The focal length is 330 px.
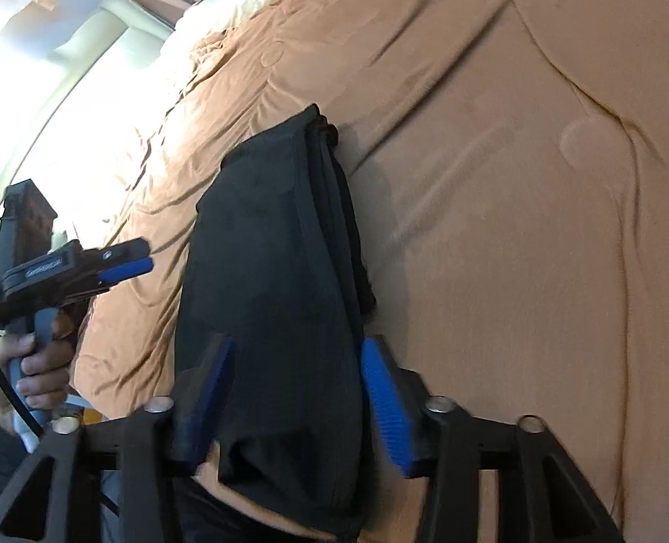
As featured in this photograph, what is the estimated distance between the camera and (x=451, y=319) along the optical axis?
8.06 inches

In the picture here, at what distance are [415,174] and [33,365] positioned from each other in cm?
33.9

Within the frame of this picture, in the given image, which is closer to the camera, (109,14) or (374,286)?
(374,286)

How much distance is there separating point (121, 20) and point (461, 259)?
1881 mm

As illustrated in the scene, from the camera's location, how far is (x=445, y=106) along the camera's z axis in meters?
0.259

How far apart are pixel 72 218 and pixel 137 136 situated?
382 mm

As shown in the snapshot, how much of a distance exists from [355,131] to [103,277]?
25.4cm

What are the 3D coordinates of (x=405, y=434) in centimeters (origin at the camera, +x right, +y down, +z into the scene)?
(1.8, 4.0, 7.4)

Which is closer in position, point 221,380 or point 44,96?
point 221,380

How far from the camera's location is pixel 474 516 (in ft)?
0.154

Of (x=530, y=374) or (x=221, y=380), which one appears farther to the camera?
(x=530, y=374)

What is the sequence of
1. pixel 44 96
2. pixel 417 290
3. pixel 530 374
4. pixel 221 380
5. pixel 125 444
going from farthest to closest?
pixel 44 96, pixel 417 290, pixel 530 374, pixel 221 380, pixel 125 444

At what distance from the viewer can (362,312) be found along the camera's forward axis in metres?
0.233

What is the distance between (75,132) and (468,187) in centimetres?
138.2

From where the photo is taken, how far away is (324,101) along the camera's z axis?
13.96 inches

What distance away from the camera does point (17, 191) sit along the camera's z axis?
17.6 cm

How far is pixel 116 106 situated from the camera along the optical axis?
3.475ft

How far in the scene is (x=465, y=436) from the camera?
69 millimetres

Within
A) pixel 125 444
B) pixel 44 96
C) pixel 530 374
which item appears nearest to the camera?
pixel 125 444

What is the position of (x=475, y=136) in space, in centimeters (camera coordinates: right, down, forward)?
(11.4, -10.5, 23.5)

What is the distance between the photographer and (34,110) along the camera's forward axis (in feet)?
2.607

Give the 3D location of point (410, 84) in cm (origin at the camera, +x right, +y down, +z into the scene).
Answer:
(7.7, -17.6, 28.1)

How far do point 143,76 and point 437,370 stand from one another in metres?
1.619
